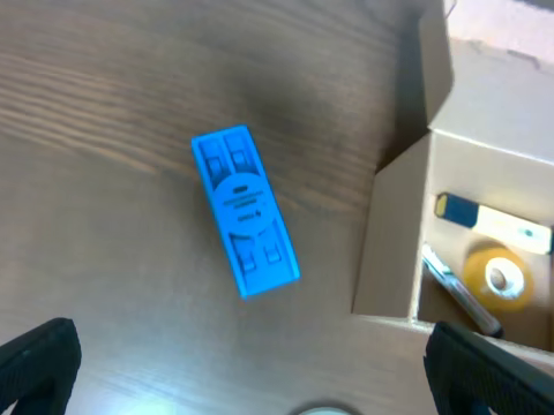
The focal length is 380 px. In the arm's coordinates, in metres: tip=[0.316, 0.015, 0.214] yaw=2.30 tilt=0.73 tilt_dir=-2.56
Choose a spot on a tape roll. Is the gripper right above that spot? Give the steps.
Tape roll: at (496, 274)
Spot straight below the gripper: (213, 319)
Gap right in the picture ≈ 0.251 m
Gap up in the picture ≈ 0.040 m
Picture right, in the arm's axes = (cos(yaw), sin(yaw)) = (cos(2.30), sin(2.30)) = (-0.666, 0.746)
Picture up, in the arm's axes = (-sin(yaw), cos(yaw)) = (-0.746, -0.666)
Move = gap right × picture right + gap up × picture up = 0.251 × (-0.666, 0.746) + 0.040 × (-0.746, -0.666) = (-0.197, 0.161) m
Target = tip + move = (0.316, 0.015) + (-0.197, 0.161) = (0.119, 0.176) m
Length of the move = √((-0.197)² + 0.161²) = 0.254 m
Lined up (within 0.02 m)? 0.254 ≥ 0.02, so no
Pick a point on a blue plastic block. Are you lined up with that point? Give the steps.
Blue plastic block: at (253, 231)
Spot straight below the gripper: (213, 319)
Gap right in the picture ≈ 0.029 m
Gap up in the picture ≈ 0.070 m
Picture right, in the arm's axes = (cos(yaw), sin(yaw)) = (cos(2.30), sin(2.30)) = (-0.666, 0.746)
Picture up, in the arm's axes = (-sin(yaw), cos(yaw)) = (-0.746, -0.666)
Move = gap right × picture right + gap up × picture up = 0.029 × (-0.666, 0.746) + 0.070 × (-0.746, -0.666) = (-0.072, -0.025) m
Target = tip + move = (0.316, 0.015) + (-0.072, -0.025) = (0.244, -0.010) m
Length of the move = √((-0.072)² + (-0.025)²) = 0.076 m
Lined up (within 0.02 m)? 0.076 ≥ 0.02, so no
